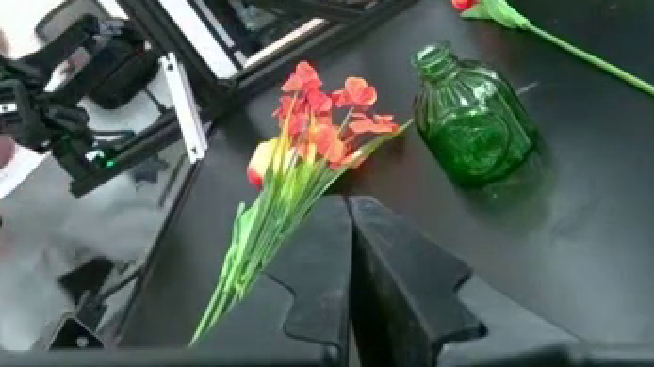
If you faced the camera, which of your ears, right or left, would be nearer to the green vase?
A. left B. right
A
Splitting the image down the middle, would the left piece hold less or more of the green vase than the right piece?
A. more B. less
B
